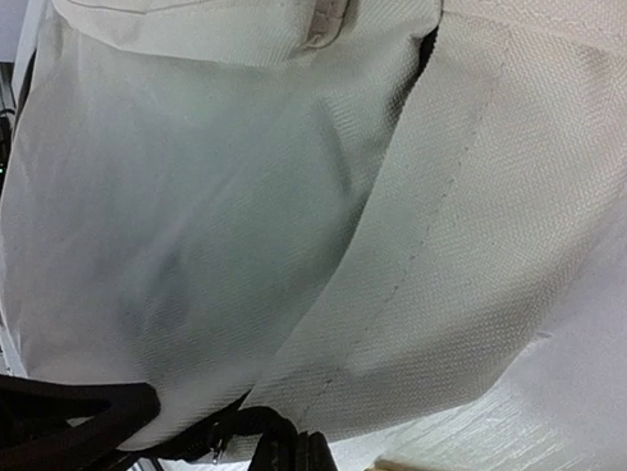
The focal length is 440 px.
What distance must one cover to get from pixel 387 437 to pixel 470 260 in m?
0.07

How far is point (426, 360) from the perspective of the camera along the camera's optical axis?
0.328ft

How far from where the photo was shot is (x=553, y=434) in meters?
0.10

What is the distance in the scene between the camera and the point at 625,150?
0.08m

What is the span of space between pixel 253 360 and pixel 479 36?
11.6 centimetres

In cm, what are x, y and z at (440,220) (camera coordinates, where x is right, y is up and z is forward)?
(2.9, 0.3, 9.8)

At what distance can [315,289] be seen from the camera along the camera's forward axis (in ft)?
0.43

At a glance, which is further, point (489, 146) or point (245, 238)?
point (245, 238)

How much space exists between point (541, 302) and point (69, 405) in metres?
0.15

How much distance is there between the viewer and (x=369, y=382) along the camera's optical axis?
0.10 m

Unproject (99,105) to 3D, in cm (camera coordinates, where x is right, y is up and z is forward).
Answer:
(-11.8, 7.1, 21.6)

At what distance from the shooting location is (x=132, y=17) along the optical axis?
0.536 feet

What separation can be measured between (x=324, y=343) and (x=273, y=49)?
83 millimetres

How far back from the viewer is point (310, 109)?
0.12 m

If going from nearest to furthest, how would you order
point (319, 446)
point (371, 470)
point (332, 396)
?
point (319, 446) < point (332, 396) < point (371, 470)

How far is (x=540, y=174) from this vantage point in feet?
0.28

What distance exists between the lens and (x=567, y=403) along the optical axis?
95 mm

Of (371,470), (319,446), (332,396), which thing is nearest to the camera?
(319,446)

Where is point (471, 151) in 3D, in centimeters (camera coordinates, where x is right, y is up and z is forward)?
(3.5, 1.9, 9.3)

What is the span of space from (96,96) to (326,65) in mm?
161

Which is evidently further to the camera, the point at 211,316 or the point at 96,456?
the point at 211,316

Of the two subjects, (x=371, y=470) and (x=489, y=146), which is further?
(x=371, y=470)
